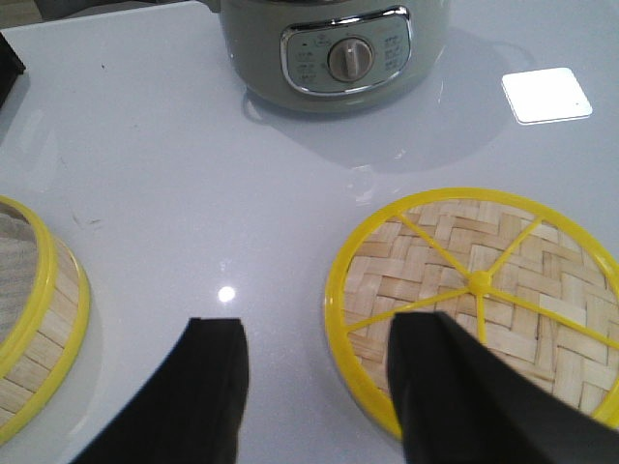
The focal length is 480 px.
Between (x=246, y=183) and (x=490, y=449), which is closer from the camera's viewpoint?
(x=490, y=449)

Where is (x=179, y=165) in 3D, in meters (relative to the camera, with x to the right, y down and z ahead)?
(-0.135, -0.059, 0.509)

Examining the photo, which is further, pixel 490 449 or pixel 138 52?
pixel 138 52

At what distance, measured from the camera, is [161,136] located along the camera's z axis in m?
0.541

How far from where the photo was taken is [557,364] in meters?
0.311

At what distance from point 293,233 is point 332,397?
0.151 metres

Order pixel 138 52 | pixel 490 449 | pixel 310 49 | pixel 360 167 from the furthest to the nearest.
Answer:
1. pixel 138 52
2. pixel 360 167
3. pixel 310 49
4. pixel 490 449

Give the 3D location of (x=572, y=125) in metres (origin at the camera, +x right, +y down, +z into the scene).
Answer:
(0.261, -0.094, 0.472)

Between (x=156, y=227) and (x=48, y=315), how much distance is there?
0.426 ft

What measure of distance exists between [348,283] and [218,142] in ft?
0.785

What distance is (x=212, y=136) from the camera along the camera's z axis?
20.89 inches

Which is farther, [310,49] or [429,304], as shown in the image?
[310,49]

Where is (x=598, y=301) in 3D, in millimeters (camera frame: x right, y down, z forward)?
(205, 56, 338)

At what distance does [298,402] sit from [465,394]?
282 mm

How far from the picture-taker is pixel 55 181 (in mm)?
518

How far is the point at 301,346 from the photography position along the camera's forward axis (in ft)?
1.217

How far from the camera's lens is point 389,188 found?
1.492 feet

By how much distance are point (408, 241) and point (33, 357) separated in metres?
0.294

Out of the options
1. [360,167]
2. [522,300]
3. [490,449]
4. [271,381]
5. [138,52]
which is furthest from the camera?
[138,52]

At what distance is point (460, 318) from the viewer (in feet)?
1.080

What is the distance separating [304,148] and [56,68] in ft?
1.288

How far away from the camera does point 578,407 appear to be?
30.1cm

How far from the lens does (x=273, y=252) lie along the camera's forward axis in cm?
42.7
